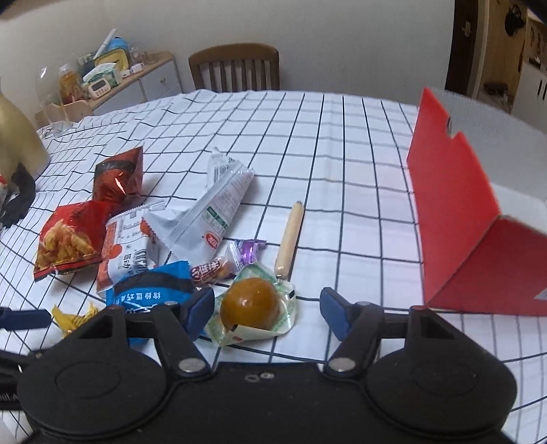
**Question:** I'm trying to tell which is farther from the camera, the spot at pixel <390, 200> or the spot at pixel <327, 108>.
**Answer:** spot at pixel <327, 108>

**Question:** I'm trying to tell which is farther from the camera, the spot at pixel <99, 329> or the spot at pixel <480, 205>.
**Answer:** spot at pixel <480, 205>

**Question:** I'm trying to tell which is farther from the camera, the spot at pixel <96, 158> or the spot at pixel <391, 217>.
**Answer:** spot at pixel <96, 158>

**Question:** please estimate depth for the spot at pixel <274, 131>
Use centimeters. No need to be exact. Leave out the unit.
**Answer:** 32

